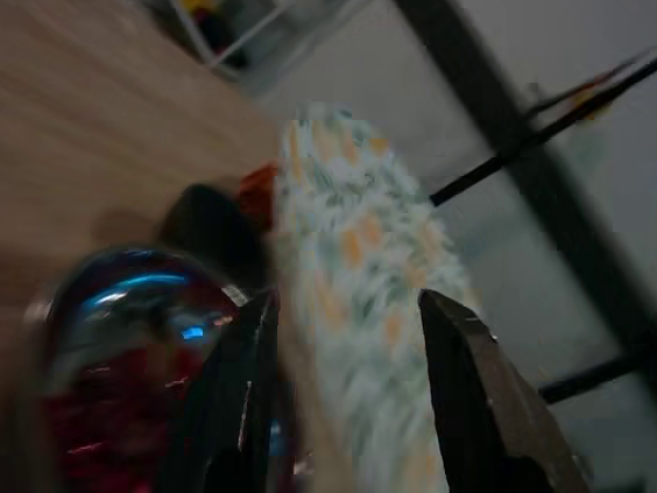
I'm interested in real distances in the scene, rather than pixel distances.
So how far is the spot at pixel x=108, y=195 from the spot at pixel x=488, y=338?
33.3 cm.

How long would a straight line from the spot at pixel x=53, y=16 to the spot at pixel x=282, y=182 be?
36.1 cm.

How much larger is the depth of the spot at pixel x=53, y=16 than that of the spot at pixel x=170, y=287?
14.2 cm.

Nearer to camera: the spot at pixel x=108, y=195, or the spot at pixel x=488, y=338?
The spot at pixel x=488, y=338.

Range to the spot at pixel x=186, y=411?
7.3 cm.

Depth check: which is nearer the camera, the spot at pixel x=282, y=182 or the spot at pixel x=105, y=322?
The spot at pixel x=282, y=182.

